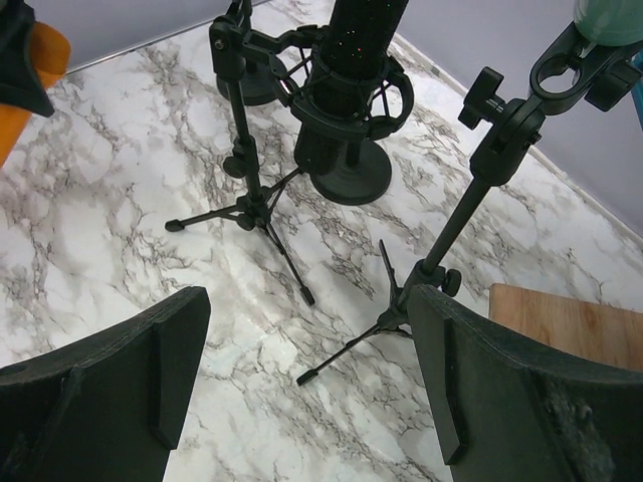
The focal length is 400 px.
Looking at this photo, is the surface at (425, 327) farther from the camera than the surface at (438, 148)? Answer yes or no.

no

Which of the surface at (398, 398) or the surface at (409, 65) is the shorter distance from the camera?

the surface at (398, 398)

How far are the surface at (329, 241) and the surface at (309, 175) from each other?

about 103 millimetres

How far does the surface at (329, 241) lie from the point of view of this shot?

about 482 millimetres

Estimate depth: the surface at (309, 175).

about 528 millimetres

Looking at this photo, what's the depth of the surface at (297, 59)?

about 636 millimetres

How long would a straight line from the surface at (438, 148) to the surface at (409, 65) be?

about 178 millimetres

